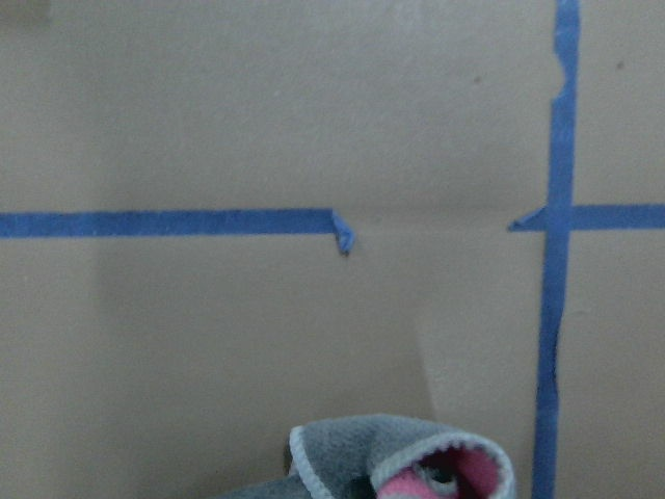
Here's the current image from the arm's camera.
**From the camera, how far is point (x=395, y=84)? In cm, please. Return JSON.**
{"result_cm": 18.2}

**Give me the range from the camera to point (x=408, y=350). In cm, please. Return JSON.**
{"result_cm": 19.3}

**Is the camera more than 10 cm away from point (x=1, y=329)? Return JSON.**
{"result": true}

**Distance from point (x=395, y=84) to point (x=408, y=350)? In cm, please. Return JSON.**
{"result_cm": 10.4}

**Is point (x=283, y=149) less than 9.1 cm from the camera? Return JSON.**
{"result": false}

